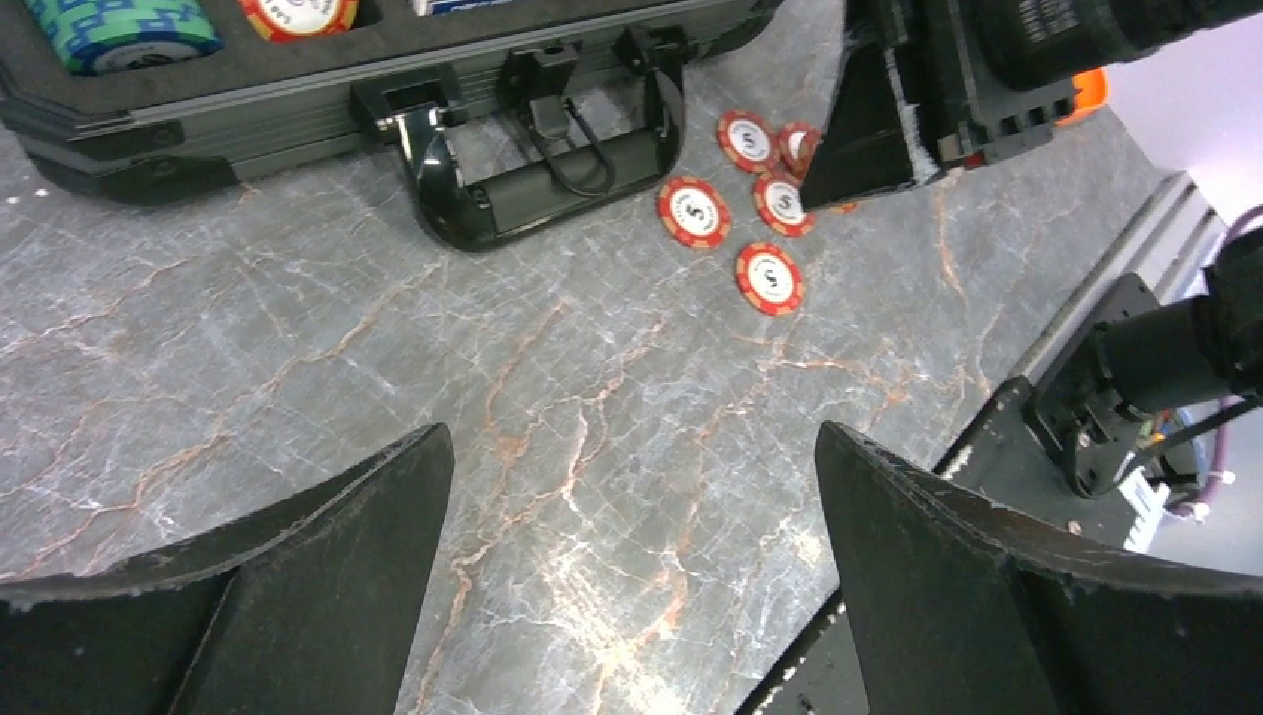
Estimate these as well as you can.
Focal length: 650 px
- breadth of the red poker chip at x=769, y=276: 0.040m
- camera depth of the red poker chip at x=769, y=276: 0.327m
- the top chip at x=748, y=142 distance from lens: 0.351m
